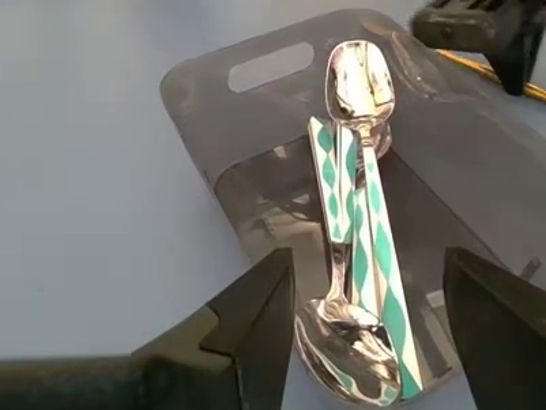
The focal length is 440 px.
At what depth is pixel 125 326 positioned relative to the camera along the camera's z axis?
0.242 metres

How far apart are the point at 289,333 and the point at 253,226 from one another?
17.8cm

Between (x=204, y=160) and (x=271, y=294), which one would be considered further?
(x=204, y=160)

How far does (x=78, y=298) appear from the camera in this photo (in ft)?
0.839

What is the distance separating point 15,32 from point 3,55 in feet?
0.117

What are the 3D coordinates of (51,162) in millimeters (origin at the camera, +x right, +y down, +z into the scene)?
(-150, -29, 320)

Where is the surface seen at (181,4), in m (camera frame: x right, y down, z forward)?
(-0.086, -0.193, 0.432)

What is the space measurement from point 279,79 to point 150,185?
0.358ft

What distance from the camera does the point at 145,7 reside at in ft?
1.421

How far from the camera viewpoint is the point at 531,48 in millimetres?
292

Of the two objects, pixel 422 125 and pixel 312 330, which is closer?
pixel 312 330

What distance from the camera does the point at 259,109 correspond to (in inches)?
10.80

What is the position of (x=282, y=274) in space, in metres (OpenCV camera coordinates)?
(0.002, 0.013, 0.087)

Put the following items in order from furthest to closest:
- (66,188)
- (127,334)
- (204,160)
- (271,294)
(66,188) → (204,160) → (127,334) → (271,294)

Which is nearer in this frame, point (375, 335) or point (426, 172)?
point (375, 335)

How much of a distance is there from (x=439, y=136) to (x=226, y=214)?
0.461ft

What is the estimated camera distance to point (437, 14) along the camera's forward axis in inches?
9.62

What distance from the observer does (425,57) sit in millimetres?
243

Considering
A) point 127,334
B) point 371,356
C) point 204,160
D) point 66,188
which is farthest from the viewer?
point 66,188

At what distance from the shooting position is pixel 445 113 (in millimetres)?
250

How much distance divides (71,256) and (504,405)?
253mm

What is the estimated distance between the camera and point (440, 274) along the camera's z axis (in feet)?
0.775
